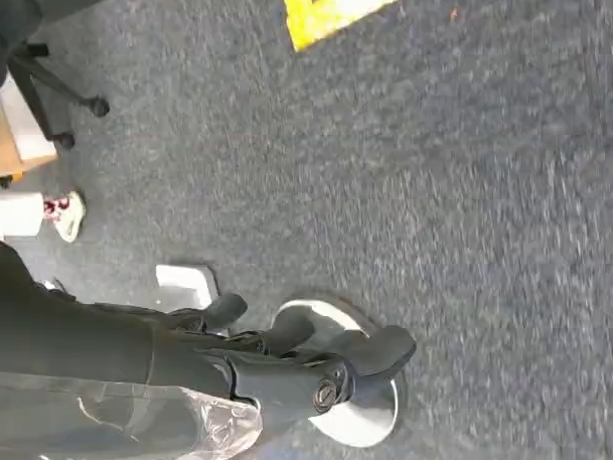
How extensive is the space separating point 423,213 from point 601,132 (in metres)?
0.263

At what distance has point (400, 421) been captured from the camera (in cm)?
89.4

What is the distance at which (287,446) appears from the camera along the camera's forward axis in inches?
47.16

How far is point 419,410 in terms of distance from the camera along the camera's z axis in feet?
2.801

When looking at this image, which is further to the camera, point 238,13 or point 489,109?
point 238,13

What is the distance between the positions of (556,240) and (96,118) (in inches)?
53.36

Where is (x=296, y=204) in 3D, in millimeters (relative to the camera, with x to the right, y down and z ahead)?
(-23, -52, 910)

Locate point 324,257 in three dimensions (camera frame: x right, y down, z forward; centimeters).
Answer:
(3.6, 5.6, 90.2)

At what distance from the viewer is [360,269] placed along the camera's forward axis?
0.847m

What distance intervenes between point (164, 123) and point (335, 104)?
1.866 feet

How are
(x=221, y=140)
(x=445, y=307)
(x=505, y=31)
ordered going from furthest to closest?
(x=221, y=140) → (x=445, y=307) → (x=505, y=31)

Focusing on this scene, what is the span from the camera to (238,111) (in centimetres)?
94.2

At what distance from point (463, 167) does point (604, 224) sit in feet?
0.627

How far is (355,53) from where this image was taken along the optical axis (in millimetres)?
719

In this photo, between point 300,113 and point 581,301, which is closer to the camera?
point 581,301

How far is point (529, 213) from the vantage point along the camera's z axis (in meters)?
0.620

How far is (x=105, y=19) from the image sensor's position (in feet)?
3.897

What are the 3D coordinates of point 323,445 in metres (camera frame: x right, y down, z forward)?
(0.041, 0.537, 1.080)

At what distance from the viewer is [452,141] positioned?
25.97 inches

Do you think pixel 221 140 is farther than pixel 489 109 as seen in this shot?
Yes

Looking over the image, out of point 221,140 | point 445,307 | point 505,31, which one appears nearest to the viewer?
point 505,31

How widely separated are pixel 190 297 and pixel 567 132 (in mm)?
995

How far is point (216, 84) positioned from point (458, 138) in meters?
0.557
